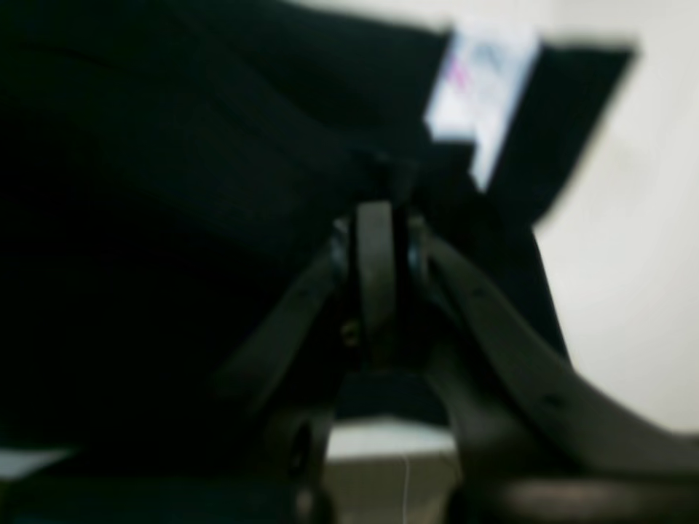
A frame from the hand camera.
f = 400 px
1. From this vantage point, how far off is the white tag located at (483, 90)? A rough figure will do. Tell me briefly.
I'd estimate 174mm.
2. Pixel (292, 255) — depth? A rough figure will do. Tell me briefly.
Around 166mm.
3. Please report the distance between the lens and pixel (516, 151). A rough figure will do. Tell me briefly.
It's about 177mm away.
4. Say how far the white tag located at (483, 90) is from pixel (292, 255). A rough figure will do. Tell me briefly.
Roughly 112mm in a straight line.
